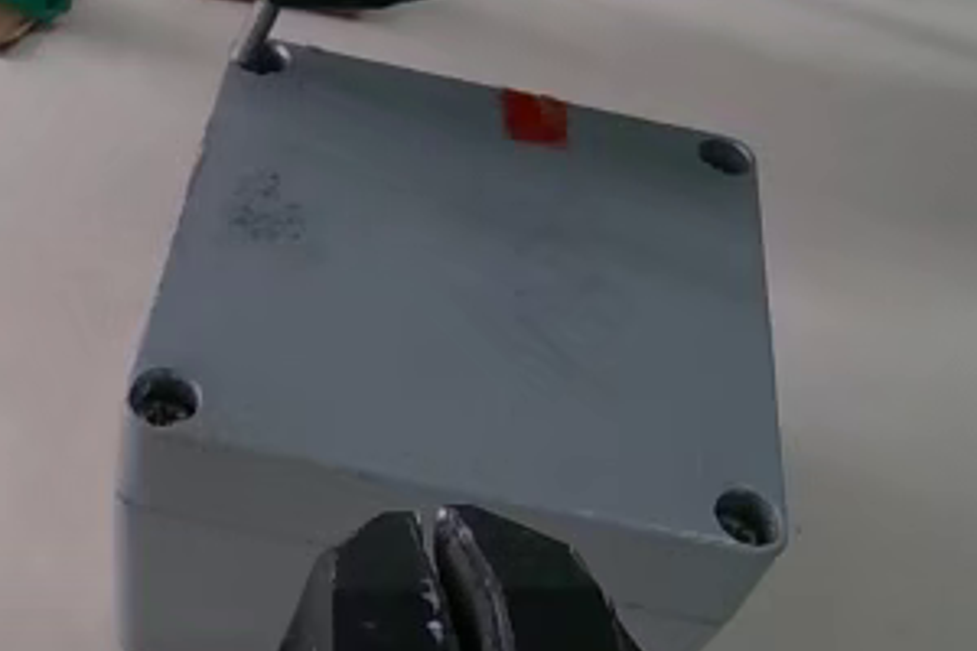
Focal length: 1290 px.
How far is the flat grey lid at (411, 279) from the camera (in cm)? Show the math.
Real size ~ 7.5 cm
Opposite edges: (176, 235), (771, 348)
Size in pixels = sqrt((771 - 176)**2 + (348 - 235)**2) = 606 px
Depth = focal length * real size / size in pixels = 1290 * 7.5 / 606 = 16.0 cm
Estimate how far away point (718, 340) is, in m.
0.160
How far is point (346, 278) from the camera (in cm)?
15.7
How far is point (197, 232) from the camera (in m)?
0.159
